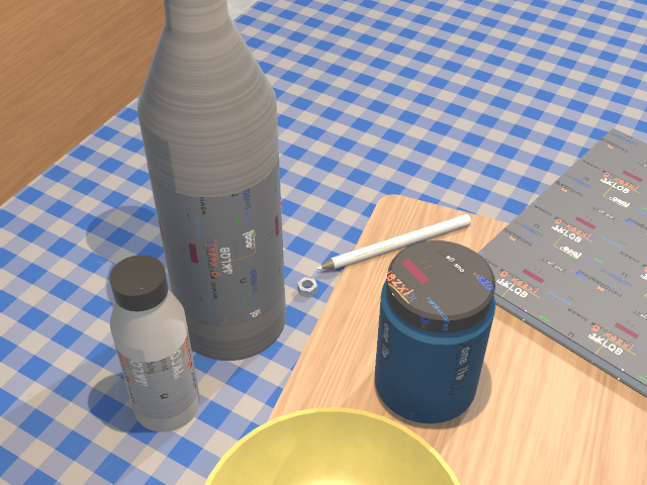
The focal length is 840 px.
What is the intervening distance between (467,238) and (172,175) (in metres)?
0.27

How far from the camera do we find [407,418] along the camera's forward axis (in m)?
0.53

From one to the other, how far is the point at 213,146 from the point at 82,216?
10.54 inches

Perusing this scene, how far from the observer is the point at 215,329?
54.4 cm

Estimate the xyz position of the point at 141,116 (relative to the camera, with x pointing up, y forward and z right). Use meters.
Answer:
(0.067, 0.449, -0.098)

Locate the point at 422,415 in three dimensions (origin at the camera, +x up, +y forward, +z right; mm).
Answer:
(-107, 519, 61)

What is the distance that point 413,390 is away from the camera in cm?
50.3

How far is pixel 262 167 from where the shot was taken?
46.5cm

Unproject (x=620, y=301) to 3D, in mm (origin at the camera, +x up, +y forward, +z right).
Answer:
(-41, 588, 207)

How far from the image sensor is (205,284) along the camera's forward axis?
513 mm

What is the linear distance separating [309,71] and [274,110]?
0.36 metres

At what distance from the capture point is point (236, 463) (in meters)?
0.48

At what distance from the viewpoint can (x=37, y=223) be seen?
66.0 centimetres

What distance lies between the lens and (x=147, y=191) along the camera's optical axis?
68.7 cm

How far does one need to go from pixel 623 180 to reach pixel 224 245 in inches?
14.07

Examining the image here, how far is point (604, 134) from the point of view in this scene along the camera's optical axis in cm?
74.0

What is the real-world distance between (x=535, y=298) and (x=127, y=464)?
0.29 meters
